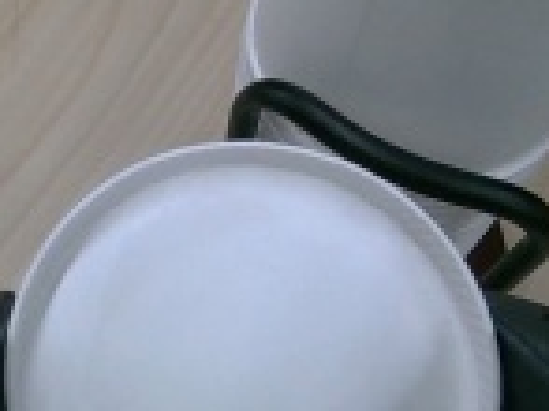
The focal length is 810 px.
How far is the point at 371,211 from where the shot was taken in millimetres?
93

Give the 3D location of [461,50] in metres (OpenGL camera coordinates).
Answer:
(0.030, 0.025, -0.144)

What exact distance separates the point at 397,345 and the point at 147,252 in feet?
0.094

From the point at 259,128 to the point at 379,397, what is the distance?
101 millimetres

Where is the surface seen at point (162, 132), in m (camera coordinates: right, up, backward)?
(-0.042, 0.026, -0.301)

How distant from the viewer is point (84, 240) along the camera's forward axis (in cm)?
8.7

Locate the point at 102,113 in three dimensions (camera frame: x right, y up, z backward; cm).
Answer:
(-6.5, 3.4, -30.2)

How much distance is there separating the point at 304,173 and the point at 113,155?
0.210 meters

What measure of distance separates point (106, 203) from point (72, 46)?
241 mm

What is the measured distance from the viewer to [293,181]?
93mm

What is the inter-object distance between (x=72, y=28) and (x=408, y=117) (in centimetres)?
19.8

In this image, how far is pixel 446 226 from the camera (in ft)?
0.630

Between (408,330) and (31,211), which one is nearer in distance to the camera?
(408,330)

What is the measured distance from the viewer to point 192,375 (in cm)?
8.3

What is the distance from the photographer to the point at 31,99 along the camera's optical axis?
30.1cm

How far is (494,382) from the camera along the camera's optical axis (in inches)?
3.44

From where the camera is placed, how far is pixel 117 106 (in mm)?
304

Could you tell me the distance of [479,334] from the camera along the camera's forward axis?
0.086 m

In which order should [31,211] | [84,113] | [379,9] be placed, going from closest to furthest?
1. [379,9]
2. [31,211]
3. [84,113]

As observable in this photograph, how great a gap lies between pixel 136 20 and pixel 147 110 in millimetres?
42

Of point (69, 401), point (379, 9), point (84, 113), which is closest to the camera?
point (69, 401)

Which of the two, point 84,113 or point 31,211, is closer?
point 31,211
